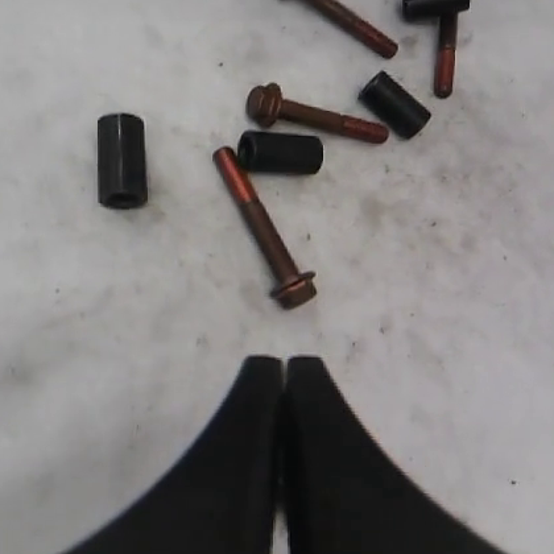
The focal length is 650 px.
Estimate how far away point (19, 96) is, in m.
0.249
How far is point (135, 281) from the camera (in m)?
0.240
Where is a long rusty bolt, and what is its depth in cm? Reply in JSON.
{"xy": [296, 289], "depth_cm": 25.3}
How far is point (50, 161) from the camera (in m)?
0.244
